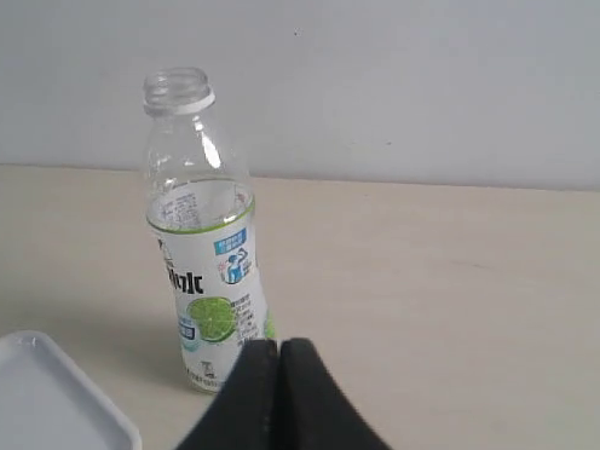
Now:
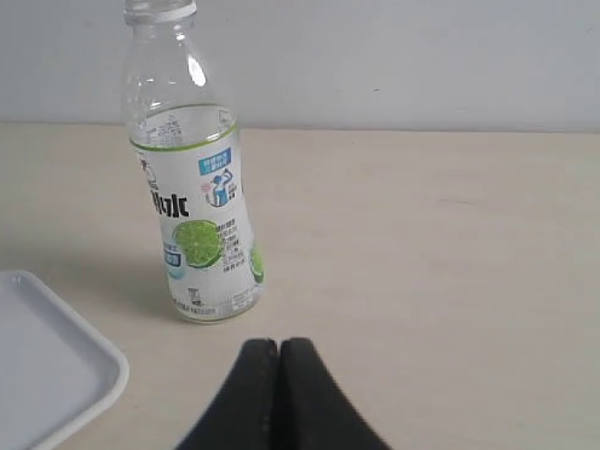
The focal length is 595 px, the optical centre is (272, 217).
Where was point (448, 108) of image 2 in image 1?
[458, 164]
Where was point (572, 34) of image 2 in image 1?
[581, 98]
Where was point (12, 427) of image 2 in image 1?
out of view
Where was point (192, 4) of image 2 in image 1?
[211, 94]
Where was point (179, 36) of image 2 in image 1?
[198, 126]
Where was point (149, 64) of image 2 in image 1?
[168, 151]
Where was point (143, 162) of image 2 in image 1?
[159, 241]
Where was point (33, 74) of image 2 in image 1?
[49, 123]
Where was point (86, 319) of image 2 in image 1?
[99, 387]
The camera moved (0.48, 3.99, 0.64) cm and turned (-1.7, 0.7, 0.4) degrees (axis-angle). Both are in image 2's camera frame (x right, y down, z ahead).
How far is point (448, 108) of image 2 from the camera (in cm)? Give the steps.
In image 1: (458, 164)
Lens distortion: small
Corrected for the turn = (458, 164) rotated by (1.7, -0.7, -0.4) degrees = (450, 145)
Parallax in y = 145 - 108 = 37 px
Pixels from centre = 145 - 217 = -72 px
Depth = (focal length * move down - pixels from centre * move ahead) / parallax = (595 * 3.99 - (-72) * 0.64) / 37 = (2374.05 - (-46.08)) / 37 = 2420.13 / 37 = 65.4 cm
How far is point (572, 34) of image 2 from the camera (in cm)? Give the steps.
In image 1: (581, 98)
Lens distortion: small
Corrected for the turn = (581, 98) rotated by (1.7, -0.7, -0.4) degrees = (573, 78)
Parallax in y = 78 - 34 = 44 px
Pixels from centre = 78 - 217 = -139 px
Depth = (focal length * move down - pixels from centre * move ahead) / parallax = (595 * 3.99 - (-139) * 0.64) / 44 = (2374.05 - (-88.96)) / 44 = 2463.01 / 44 = 56.0 cm
